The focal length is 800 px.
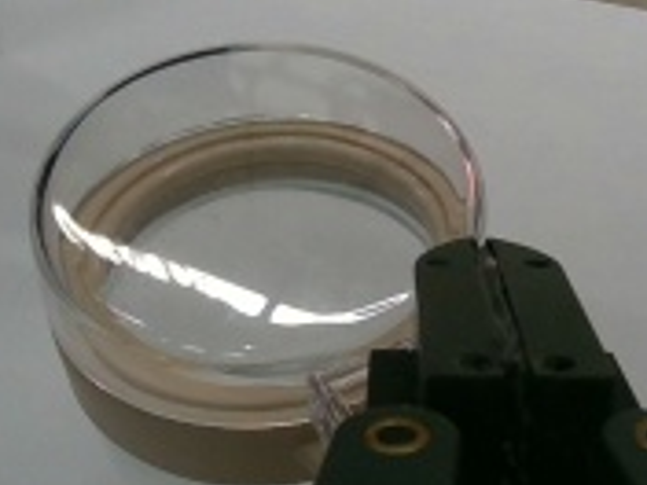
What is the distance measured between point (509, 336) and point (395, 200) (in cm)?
8.3

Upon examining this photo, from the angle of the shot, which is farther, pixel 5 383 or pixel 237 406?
pixel 5 383

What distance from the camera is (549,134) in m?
0.342

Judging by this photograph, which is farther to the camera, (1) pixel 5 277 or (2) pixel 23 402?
(1) pixel 5 277

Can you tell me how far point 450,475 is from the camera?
0.065 meters

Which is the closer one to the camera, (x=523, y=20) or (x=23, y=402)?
(x=23, y=402)

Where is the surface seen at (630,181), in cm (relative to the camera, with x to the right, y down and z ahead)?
(12.4, -2.5, 31.2)

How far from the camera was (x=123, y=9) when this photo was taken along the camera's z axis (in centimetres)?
45.3

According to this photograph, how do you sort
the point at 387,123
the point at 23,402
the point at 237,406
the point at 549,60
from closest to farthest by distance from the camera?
the point at 237,406
the point at 387,123
the point at 23,402
the point at 549,60

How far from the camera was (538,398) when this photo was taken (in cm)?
7.7

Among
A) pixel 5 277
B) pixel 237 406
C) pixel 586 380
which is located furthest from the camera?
pixel 5 277

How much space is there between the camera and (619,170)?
31.8cm

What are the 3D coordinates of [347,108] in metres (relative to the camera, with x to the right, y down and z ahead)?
(0.006, -0.028, 0.170)

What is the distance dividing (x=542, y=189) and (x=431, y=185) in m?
0.164

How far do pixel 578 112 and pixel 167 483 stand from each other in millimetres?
240

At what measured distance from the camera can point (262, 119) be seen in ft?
0.563

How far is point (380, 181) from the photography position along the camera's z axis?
0.168 meters

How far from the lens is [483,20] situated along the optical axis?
0.427 m

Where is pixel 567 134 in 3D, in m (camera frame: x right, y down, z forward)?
(0.107, -0.047, 0.341)

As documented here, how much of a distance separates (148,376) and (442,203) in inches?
2.83

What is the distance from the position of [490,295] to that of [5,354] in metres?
0.205

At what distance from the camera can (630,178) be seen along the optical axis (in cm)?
31.5

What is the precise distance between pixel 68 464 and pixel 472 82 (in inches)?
9.74
